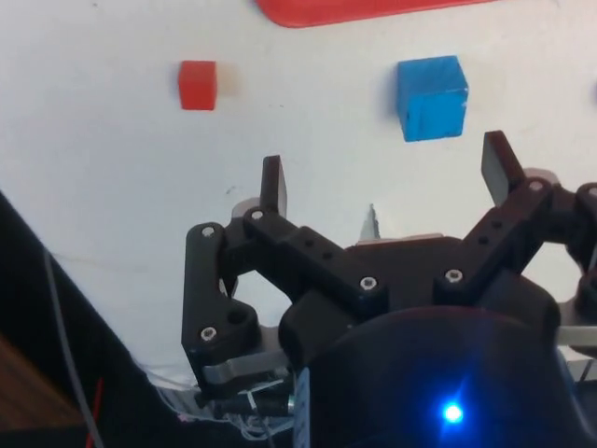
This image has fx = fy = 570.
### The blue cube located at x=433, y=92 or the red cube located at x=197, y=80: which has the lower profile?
the red cube

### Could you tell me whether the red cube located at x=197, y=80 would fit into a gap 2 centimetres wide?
no

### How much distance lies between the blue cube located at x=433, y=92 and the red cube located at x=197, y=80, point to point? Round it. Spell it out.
nineteen centimetres

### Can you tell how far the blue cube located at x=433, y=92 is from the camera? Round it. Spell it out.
forty-five centimetres

